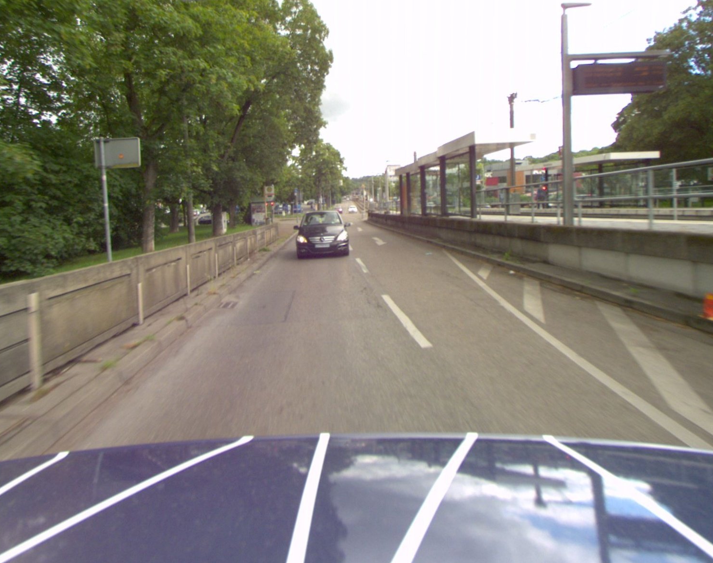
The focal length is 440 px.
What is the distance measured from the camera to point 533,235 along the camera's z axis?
31.7 ft

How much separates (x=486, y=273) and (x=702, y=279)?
502 centimetres

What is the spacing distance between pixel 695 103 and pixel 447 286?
105 ft

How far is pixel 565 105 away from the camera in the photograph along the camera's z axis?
818 centimetres

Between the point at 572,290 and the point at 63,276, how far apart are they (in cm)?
1059

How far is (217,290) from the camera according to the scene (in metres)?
9.19

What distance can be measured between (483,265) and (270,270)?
5915 millimetres

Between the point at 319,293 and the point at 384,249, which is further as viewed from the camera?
the point at 384,249

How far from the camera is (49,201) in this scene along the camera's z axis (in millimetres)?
11388

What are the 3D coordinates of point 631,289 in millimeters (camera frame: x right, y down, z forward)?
(4134, 67, 7025)

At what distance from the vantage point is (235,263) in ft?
38.8

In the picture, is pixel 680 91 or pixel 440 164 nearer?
pixel 440 164

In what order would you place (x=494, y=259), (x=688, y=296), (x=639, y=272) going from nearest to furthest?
1. (x=688, y=296)
2. (x=639, y=272)
3. (x=494, y=259)

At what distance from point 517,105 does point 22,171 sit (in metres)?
23.3

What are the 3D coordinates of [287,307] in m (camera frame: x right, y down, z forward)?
(-1.25, 0.43, 7.82)

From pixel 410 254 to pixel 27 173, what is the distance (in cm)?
1167

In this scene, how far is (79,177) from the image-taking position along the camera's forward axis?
11946 mm

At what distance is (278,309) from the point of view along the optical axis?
774cm

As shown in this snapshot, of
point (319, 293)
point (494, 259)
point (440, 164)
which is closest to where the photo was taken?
point (319, 293)

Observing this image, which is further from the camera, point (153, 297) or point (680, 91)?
point (680, 91)

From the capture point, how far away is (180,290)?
7435 millimetres

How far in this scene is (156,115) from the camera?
41.8 feet

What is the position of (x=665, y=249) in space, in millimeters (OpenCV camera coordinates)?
(4066, -462, 6088)
